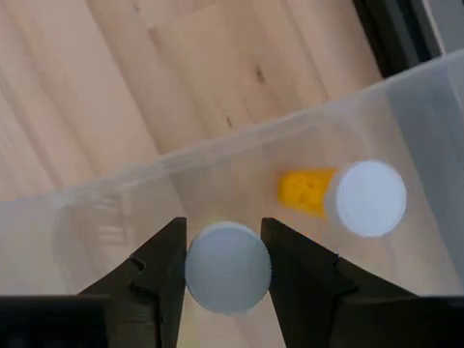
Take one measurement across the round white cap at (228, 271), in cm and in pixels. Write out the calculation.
Real size ~ 2.8 cm
Endpoints: (228, 221), (228, 314)
Size in pixels = 314 - 221 = 93 px
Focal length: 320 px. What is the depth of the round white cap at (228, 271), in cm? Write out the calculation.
Distance from the camera = focal length * real size / size in pixels = 320 * 2.8 / 93 = 9.6 cm
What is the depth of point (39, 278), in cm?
16.9
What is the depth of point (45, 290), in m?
0.170
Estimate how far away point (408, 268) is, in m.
0.184
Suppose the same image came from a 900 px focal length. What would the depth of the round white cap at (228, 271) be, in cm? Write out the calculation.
Distance from the camera = focal length * real size / size in pixels = 900 * 2.8 / 93 = 27.1 cm
